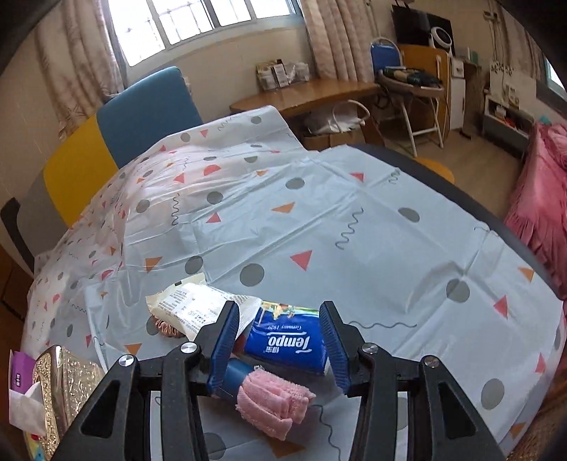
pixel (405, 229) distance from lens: 23.1 centimeters
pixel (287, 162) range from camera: 41.1 centimeters
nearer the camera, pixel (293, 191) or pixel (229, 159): pixel (293, 191)
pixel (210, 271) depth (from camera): 27.2 centimeters
